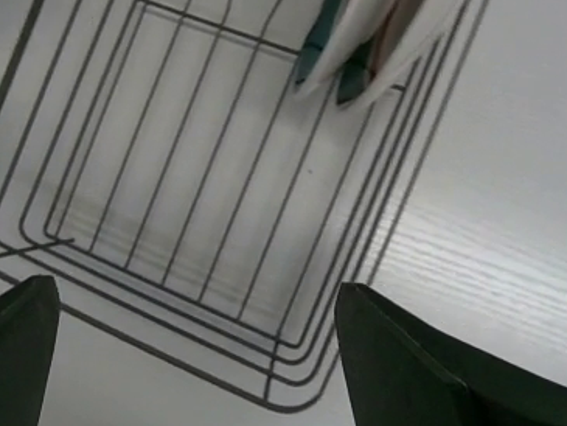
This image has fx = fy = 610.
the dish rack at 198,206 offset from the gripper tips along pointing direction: 22 centimeters
